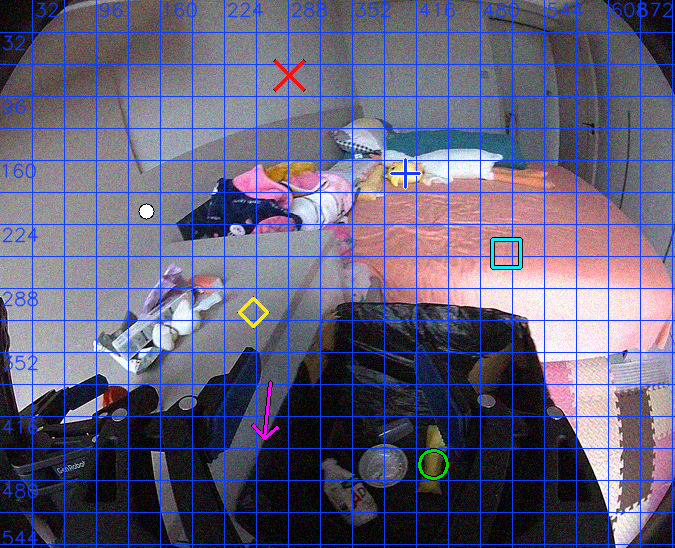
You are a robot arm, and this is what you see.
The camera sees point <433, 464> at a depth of 0.333 m.
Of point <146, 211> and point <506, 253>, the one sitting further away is point <506, 253>.
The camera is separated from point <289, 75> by 1.048 m.
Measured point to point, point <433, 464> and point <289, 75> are 1.651 m apart.
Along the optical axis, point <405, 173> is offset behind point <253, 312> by 0.998 m.
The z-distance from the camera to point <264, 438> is 0.257 m.
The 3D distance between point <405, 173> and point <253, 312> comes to 1.280 m.
